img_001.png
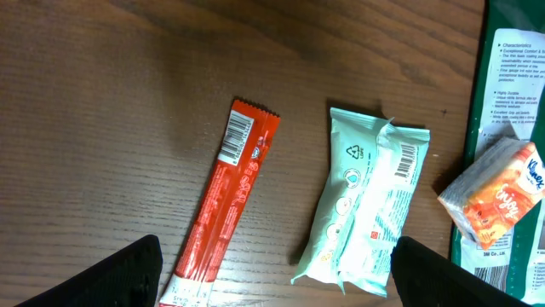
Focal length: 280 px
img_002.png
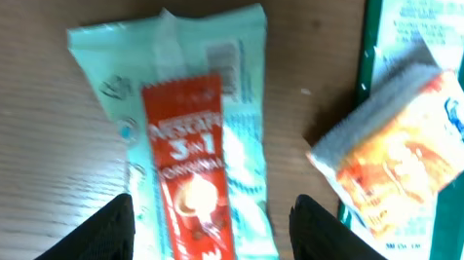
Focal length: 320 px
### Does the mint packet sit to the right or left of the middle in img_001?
right

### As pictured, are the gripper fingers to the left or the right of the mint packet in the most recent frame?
right

